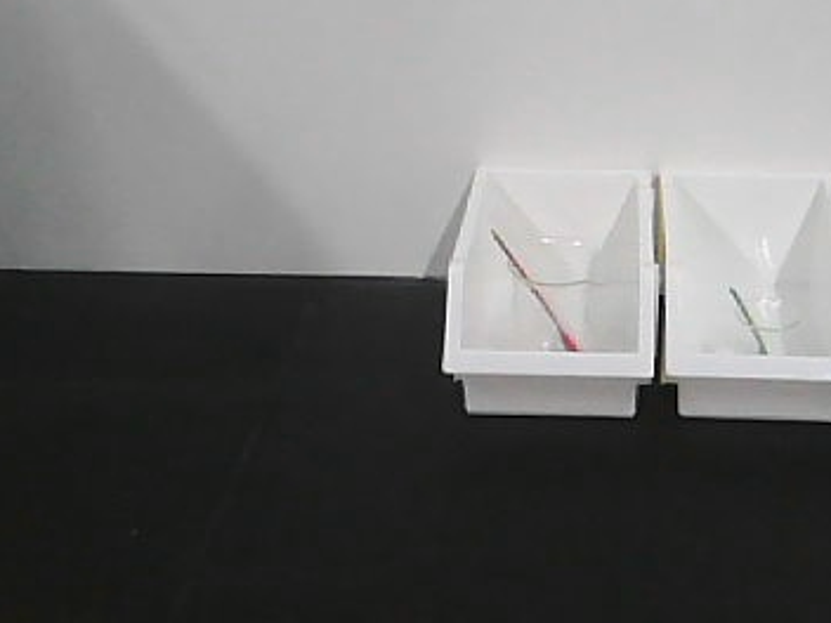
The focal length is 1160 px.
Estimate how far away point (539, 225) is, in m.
1.038
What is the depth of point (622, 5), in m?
0.969
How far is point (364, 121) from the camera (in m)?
1.016
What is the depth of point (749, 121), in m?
1.001
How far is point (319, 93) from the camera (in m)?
1.004
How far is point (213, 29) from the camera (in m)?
0.988
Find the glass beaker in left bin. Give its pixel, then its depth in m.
(553, 272), 1.046 m
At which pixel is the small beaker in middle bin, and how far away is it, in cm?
(758, 319), 98.7 cm
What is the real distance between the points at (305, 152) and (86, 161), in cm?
20.4
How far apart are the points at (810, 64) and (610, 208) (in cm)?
21.3
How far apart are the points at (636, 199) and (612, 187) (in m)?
0.024
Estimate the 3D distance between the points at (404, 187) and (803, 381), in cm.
40.3
